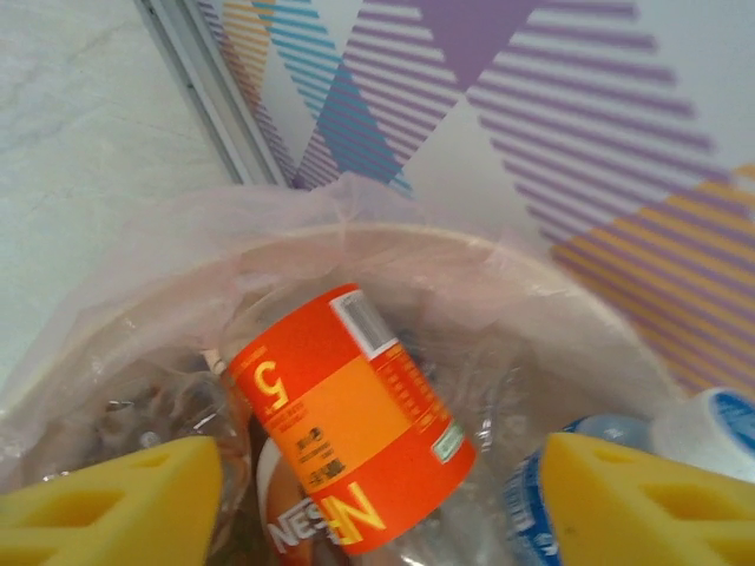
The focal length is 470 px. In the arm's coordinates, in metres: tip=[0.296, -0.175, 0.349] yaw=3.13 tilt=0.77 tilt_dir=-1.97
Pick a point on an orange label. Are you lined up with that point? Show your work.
Orange label: at (354, 412)
Going straight down, the gripper lands at: (318, 439)
Gap right in the image: about 0.011 m
Gap up in the image: about 0.008 m
Image right, in the arm's axes = (cos(yaw), sin(yaw)) = (cos(3.13), sin(3.13)) = (-1.000, 0.012)
Image up, in the arm's axes = (-sin(yaw), cos(yaw)) = (-0.012, -1.000)
Move = gap right * image right + gap up * image up = 0.011 * (-1.000, 0.012) + 0.008 * (-0.012, -1.000) = (-0.011, -0.008) m
New position = tip + move = (0.296, -0.175) + (-0.011, -0.008) = (0.285, -0.183) m
Distance to move = sqrt((-0.011)^2 + (-0.008)^2) = 0.014 m
Lined up (within 0.02 m)? 0.014 < 0.02, so yes
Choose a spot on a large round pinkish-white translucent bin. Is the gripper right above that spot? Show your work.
Large round pinkish-white translucent bin: at (388, 236)
Going straight down, the gripper lands at: (318, 439)
Gap right in the image: about 0.019 m
Gap up in the image: about 0.063 m
Image right, in the arm's axes = (cos(yaw), sin(yaw)) = (cos(3.13), sin(3.13)) = (-1.000, 0.012)
Image up, in the arm's axes = (-sin(yaw), cos(yaw)) = (-0.012, -1.000)
Move = gap right * image right + gap up * image up = 0.019 * (-1.000, 0.012) + 0.063 * (-0.012, -1.000) = (-0.020, -0.063) m
New position = tip + move = (0.296, -0.175) + (-0.020, -0.063) = (0.276, -0.238) m
Distance to move = sqrt((-0.020)^2 + (-0.063)^2) = 0.066 m
Lined up (within 0.02 m)? 0.066 >= 0.02, so no
